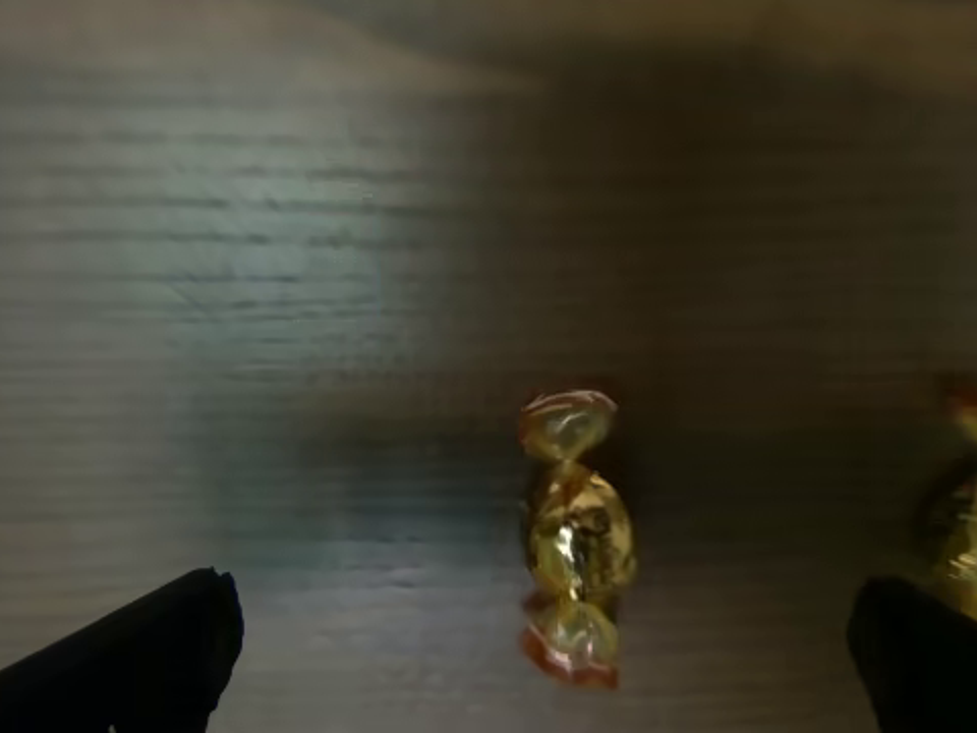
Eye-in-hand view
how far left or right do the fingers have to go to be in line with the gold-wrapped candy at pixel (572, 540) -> right: 3 millimeters
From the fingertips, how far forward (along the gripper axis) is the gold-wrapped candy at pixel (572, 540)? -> about 15 millimeters
